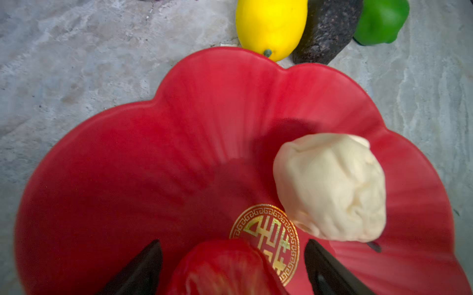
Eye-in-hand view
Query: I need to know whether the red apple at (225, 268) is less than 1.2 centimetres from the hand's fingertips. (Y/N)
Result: N.
